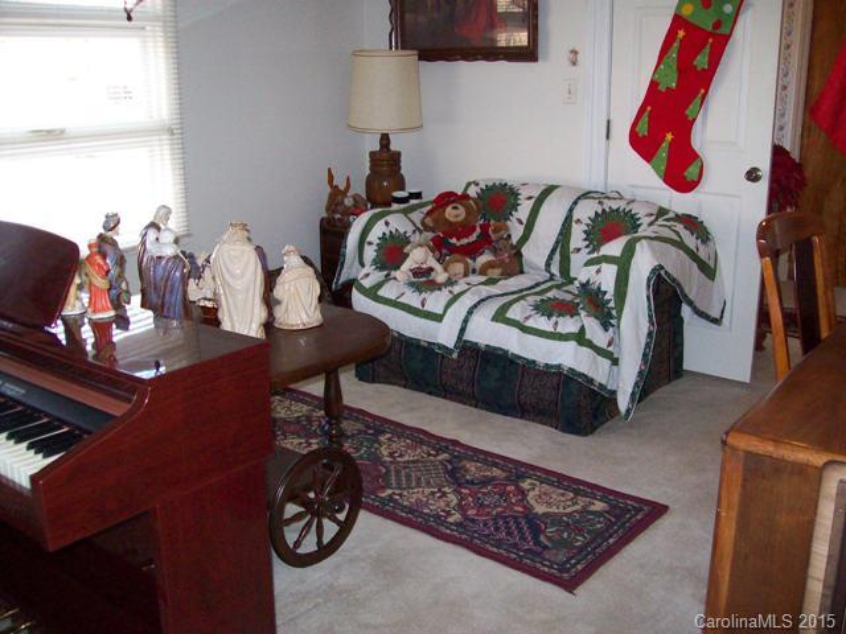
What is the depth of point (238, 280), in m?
2.171
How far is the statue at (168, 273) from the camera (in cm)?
241.3
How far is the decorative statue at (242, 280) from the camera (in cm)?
223.1
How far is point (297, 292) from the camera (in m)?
2.287
